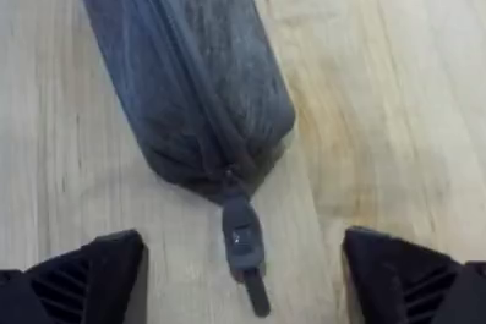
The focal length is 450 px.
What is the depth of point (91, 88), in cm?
24.2
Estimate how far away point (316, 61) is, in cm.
25.2
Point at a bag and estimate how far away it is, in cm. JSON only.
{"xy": [201, 88], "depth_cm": 15.9}
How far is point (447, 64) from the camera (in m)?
0.254
